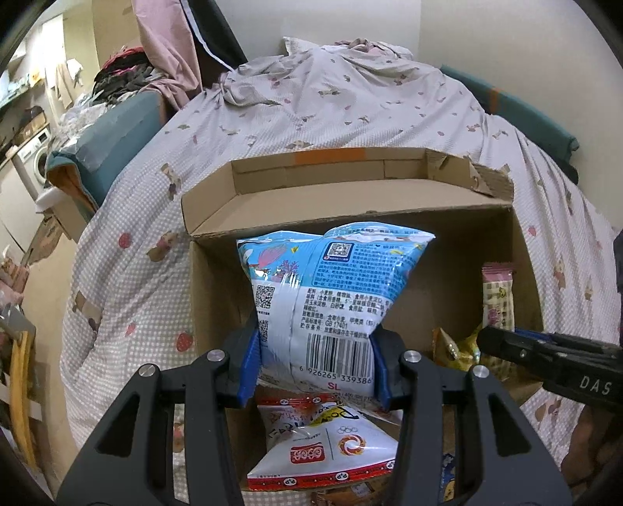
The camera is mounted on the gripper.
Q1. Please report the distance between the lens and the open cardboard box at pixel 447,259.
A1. ~252 millimeters.

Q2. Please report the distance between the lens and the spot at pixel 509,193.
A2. ~172 millimeters.

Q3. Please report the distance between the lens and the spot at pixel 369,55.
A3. ~884 millimeters.

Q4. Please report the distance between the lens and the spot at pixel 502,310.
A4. ~124 millimeters.

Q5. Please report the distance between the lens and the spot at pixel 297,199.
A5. ~214 millimeters.

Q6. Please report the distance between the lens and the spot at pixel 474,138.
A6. ~502 millimeters.

